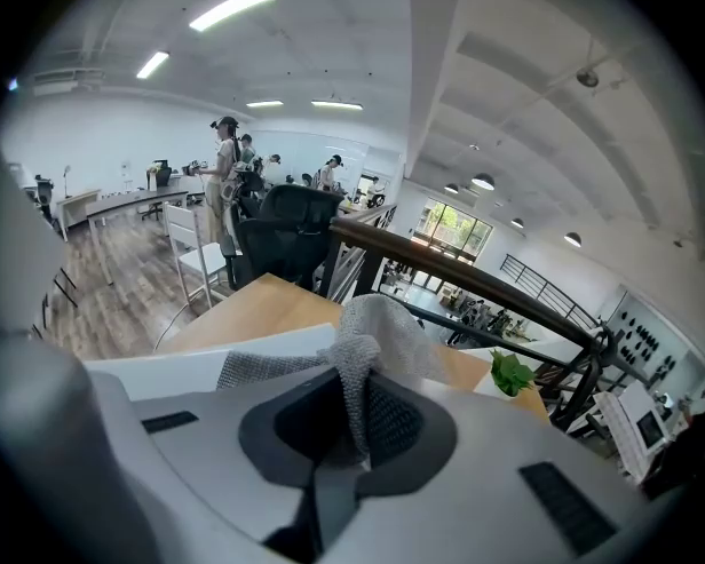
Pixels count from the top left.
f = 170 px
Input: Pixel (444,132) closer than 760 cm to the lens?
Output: Yes.
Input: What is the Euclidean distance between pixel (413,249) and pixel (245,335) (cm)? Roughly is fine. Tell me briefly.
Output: Estimated: 56 cm.
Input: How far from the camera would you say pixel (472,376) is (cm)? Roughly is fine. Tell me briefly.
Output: Around 46 cm.
